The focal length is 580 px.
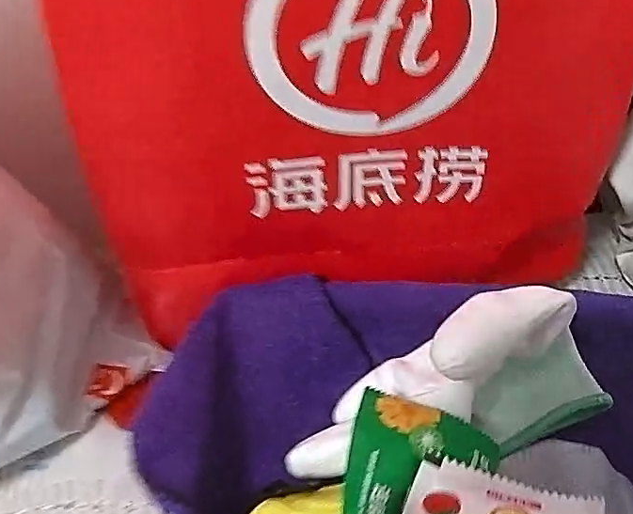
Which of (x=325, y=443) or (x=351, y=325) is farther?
(x=351, y=325)

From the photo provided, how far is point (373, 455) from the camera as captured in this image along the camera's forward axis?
17.7 cm

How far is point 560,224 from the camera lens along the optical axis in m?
0.26

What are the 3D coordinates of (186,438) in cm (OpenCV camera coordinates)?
(-5.1, 6.5, 20.8)

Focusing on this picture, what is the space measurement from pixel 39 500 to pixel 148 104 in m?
0.18

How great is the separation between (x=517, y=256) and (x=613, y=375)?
0.251ft

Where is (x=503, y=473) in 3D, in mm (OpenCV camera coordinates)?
(61, 71, 173)

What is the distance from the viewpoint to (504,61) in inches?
7.86

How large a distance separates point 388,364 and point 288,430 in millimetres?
54

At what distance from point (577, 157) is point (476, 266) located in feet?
0.23

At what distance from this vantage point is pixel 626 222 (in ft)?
0.97

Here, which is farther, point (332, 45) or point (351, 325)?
point (351, 325)

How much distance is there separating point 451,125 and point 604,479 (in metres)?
0.14

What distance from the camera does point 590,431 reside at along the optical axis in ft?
0.76

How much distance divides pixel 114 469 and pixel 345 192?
0.16m

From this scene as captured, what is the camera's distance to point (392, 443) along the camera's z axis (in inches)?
7.06

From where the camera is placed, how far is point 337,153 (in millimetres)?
223

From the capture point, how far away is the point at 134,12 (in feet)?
0.58

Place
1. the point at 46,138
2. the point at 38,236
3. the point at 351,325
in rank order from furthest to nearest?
the point at 46,138 → the point at 351,325 → the point at 38,236

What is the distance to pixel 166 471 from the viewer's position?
0.642 feet

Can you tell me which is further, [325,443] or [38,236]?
[38,236]

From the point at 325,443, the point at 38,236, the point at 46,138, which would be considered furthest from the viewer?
the point at 46,138

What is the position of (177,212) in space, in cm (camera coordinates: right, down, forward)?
(-5.8, -2.0, 23.7)
